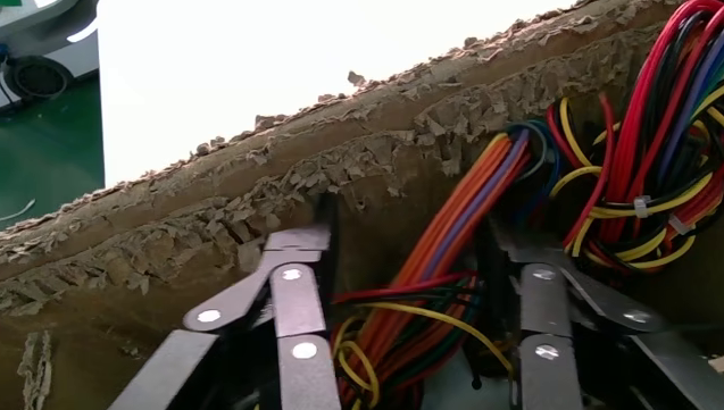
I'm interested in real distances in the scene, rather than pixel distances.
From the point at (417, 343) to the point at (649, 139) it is 92mm.
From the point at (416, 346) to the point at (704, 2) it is 129mm.
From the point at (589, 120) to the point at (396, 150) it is 65mm.
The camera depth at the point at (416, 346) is 162mm.
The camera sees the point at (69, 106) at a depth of 1705mm.
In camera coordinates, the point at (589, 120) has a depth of 159mm.
